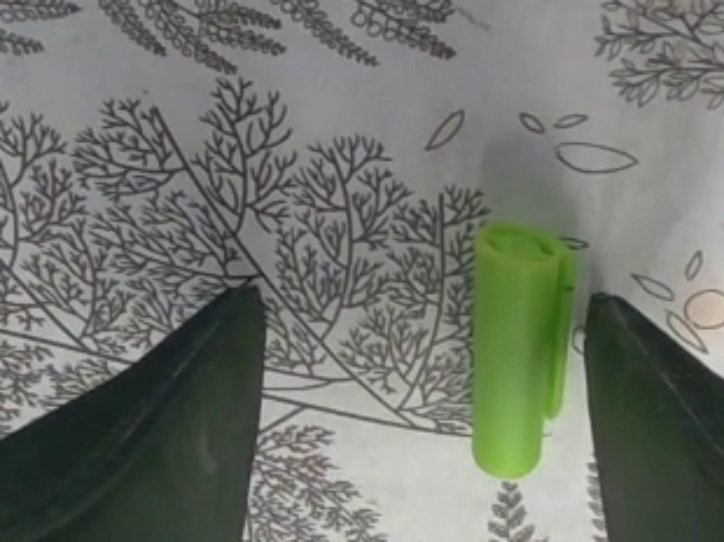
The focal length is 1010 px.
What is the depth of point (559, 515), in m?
0.172
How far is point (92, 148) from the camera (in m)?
0.136
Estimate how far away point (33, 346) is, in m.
0.153
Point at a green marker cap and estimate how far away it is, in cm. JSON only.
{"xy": [519, 351], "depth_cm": 14.2}
